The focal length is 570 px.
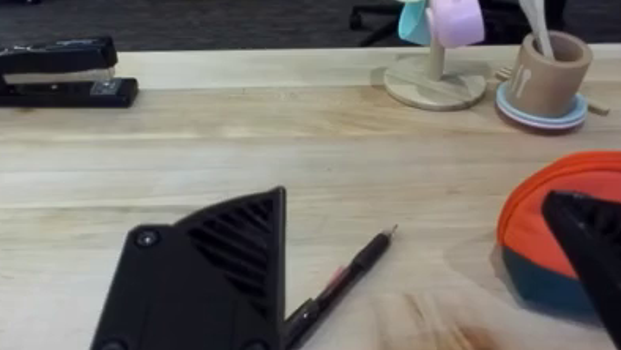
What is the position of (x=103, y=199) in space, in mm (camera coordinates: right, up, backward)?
(-163, -19, -446)

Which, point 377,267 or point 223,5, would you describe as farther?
point 223,5

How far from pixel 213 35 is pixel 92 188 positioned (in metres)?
2.409

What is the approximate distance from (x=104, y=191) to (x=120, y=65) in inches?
8.64

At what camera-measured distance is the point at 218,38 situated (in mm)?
2730

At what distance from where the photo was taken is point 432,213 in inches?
17.26

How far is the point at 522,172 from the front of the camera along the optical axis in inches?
18.90

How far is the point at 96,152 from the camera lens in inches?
19.51

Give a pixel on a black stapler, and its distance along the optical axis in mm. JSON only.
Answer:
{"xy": [41, 74], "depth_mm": 539}

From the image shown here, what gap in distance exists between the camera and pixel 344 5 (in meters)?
3.039

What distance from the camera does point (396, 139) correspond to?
20.28 inches

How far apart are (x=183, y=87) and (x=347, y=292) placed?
309mm

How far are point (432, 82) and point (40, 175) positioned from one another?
0.375m

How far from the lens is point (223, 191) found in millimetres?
455

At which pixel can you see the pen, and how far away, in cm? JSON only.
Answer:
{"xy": [339, 292], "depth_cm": 37.1}

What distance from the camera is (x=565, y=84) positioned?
19.67 inches

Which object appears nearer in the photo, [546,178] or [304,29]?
[546,178]

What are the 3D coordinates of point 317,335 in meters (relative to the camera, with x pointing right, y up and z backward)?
(0.004, -0.097, -0.353)

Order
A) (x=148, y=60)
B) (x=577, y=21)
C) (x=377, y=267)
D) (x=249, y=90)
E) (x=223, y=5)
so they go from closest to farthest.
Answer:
(x=377, y=267), (x=249, y=90), (x=148, y=60), (x=577, y=21), (x=223, y=5)
